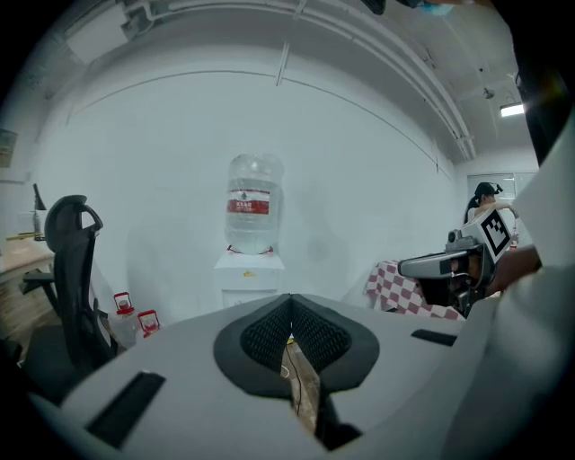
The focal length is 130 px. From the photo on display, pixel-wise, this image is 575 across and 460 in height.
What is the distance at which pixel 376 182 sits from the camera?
0.879 meters

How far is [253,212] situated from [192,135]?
61.1 cm

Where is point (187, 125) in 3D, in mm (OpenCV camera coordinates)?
(-569, -597, 547)

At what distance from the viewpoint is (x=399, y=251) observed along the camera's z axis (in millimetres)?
1035

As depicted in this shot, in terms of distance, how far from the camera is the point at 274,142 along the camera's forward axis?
27.17 inches

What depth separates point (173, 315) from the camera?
2.158 ft

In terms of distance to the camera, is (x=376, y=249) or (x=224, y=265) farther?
(x=376, y=249)

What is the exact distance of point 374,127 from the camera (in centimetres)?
82.3

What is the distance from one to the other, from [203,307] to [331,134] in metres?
1.385

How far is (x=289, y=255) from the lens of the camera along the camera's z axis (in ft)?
2.605

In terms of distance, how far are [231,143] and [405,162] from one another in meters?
1.451

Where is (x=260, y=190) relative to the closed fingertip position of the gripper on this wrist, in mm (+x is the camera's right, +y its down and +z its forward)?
(-112, -211, 403)

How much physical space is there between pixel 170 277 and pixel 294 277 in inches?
29.92

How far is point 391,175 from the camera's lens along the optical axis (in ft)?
2.985

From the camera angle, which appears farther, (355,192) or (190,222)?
(355,192)

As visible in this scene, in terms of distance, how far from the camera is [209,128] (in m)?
0.588

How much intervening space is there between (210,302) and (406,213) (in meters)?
1.701

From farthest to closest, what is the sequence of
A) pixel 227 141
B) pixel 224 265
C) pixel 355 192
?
pixel 355 192, pixel 227 141, pixel 224 265

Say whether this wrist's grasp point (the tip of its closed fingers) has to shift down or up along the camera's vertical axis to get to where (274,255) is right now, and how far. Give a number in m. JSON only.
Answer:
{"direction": "down", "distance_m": 0.064}

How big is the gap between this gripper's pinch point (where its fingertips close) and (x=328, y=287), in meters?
0.909

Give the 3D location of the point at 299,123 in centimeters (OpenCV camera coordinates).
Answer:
(7.3, -65.6, 70.4)

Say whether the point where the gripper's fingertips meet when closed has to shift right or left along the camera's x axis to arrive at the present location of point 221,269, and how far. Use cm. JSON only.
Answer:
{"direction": "left", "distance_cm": 25.4}

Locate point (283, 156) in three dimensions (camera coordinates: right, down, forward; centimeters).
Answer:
(-2.4, -41.8, 71.3)

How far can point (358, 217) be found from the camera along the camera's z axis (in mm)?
873

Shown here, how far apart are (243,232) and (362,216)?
0.792 m

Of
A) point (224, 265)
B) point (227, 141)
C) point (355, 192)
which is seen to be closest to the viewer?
point (224, 265)

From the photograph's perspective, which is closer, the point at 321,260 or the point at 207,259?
the point at 207,259
